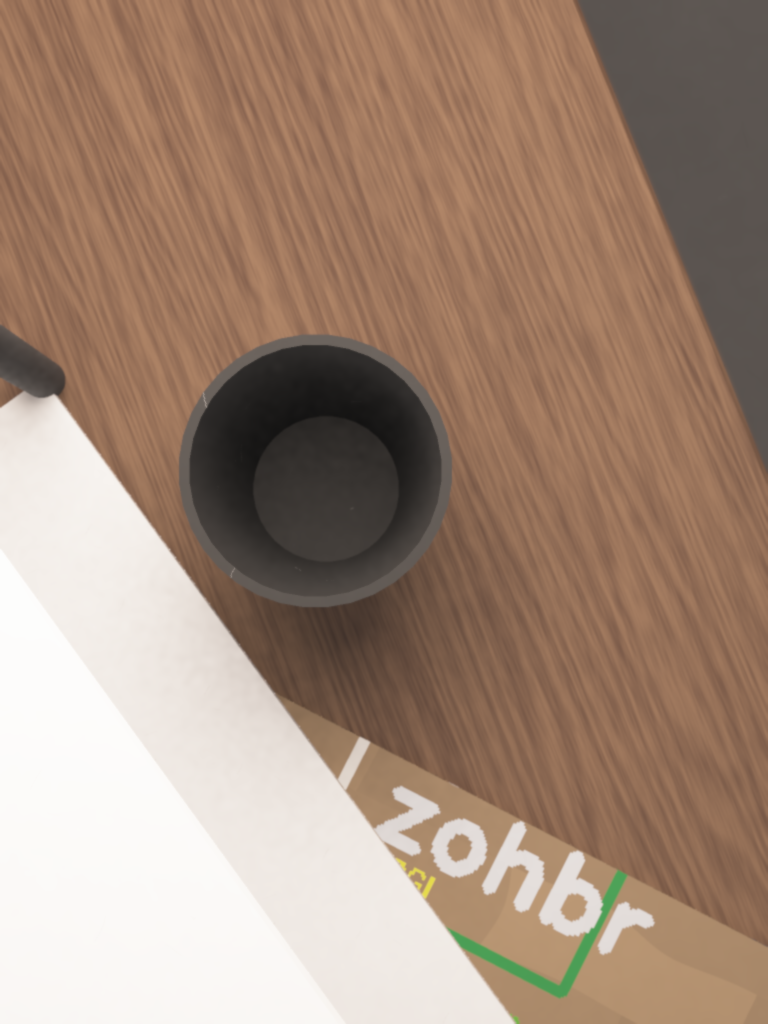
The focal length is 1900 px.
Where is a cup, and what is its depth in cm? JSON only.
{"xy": [315, 470], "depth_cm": 62.8}
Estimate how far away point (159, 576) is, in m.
0.621
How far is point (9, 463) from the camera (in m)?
0.623
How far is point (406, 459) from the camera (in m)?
0.601
